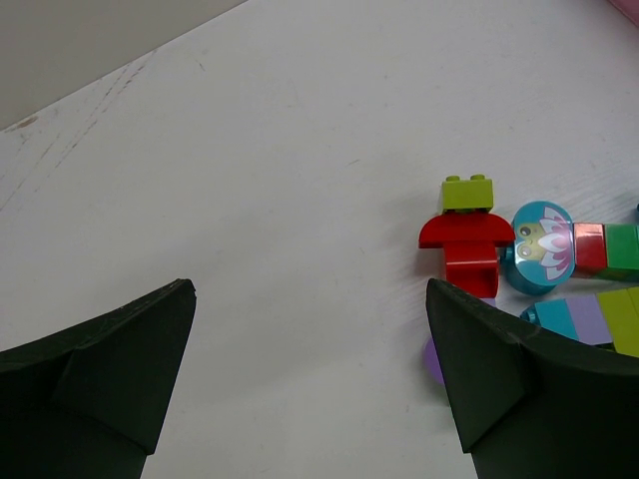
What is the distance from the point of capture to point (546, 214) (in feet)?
0.908

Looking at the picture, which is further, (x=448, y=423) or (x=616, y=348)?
(x=448, y=423)

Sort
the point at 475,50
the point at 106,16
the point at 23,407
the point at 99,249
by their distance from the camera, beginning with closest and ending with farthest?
the point at 23,407 → the point at 475,50 → the point at 99,249 → the point at 106,16

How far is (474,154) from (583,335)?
6.60 inches

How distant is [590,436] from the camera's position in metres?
0.061

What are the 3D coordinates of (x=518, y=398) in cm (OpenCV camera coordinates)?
(4.1, 3.2, 8.0)

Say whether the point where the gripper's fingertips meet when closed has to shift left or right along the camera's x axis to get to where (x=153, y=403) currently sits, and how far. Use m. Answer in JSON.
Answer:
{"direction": "left", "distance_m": 0.045}

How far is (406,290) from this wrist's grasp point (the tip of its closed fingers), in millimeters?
180

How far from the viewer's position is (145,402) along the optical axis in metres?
0.111

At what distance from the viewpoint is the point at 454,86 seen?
1.193 ft

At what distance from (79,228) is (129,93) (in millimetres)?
173

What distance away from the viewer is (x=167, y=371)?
0.126 m

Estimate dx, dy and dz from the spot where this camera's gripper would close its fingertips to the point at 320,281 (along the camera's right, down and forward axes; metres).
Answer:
(0.005, 0.015, 0.182)

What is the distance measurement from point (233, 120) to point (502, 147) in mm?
265

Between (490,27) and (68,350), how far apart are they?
0.435 meters

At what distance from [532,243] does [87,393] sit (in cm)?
27.5

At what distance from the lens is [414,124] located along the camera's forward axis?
0.360 m

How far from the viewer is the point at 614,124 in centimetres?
31.8

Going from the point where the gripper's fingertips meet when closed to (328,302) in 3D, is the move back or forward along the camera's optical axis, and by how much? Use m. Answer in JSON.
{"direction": "forward", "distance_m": 0.174}

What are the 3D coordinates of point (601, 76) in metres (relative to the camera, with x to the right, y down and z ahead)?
(0.242, -0.146, 0.334)

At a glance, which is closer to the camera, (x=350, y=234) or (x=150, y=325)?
(x=150, y=325)

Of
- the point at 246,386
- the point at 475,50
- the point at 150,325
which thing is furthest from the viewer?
the point at 475,50

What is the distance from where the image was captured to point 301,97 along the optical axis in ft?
1.313

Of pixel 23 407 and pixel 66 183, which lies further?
pixel 66 183

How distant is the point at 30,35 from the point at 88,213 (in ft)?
0.659

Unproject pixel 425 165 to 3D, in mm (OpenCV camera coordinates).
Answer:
(91, -71, 344)

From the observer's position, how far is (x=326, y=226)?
34.7 cm
